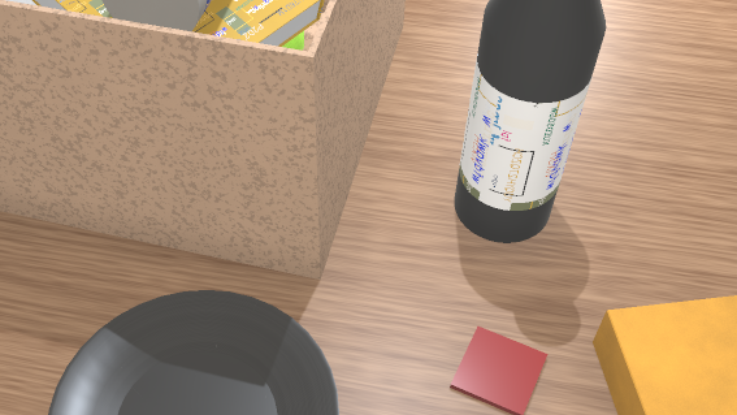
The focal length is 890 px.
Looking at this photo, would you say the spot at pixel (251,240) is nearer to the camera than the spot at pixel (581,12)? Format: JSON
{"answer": false}
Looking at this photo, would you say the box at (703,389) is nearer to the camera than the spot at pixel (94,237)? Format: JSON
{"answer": true}
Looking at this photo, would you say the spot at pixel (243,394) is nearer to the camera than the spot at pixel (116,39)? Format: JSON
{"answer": false}
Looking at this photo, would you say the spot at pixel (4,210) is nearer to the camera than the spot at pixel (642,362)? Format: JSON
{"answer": false}
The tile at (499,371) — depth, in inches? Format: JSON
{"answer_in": 24.4}
